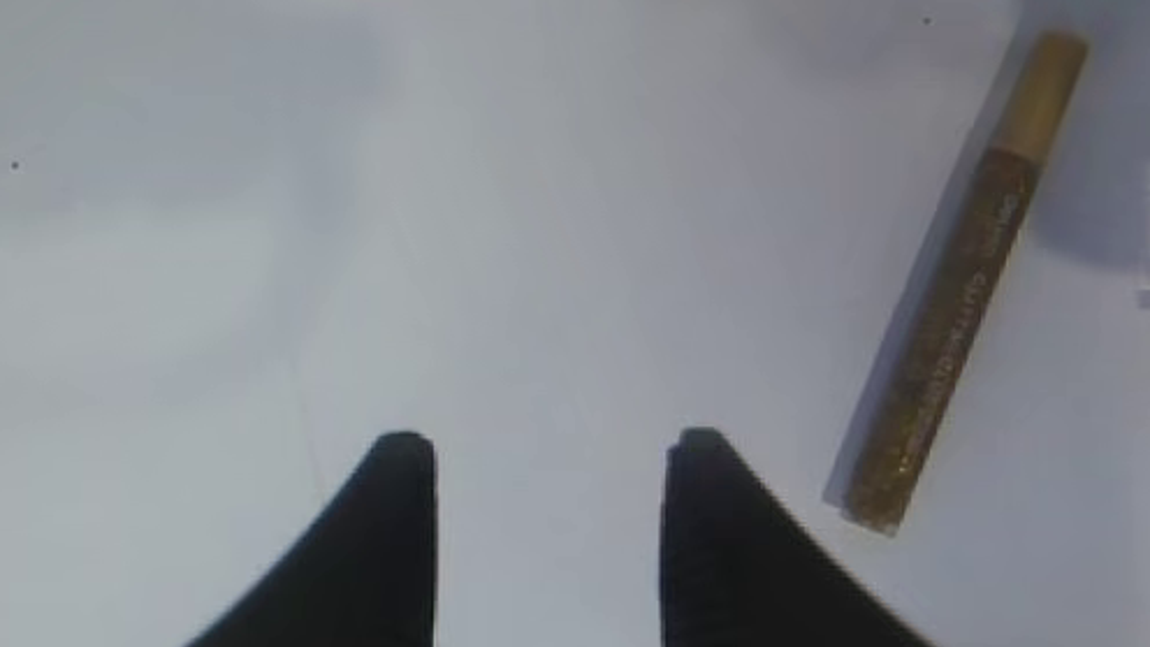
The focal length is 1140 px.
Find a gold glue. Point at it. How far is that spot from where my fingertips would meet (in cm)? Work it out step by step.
Where the fingertips would meet: at (549, 510), depth ≈ 12.0 cm
Gold glue: at (958, 284), depth ≈ 28.0 cm
Forward = object depth − fingertip depth = 28.0 − 12.0 = 16.0 cm
Right of the fingertips ≈ 10.3 cm
Down from the fingertips ≈ -1.4 cm
Straight-line distance = √(forward² + right² + down²) = √(16.0² + 10.3² + (-1.4)²) = 19.1 cm
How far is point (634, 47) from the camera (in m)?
0.280
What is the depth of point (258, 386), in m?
0.275
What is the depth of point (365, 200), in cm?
27.5
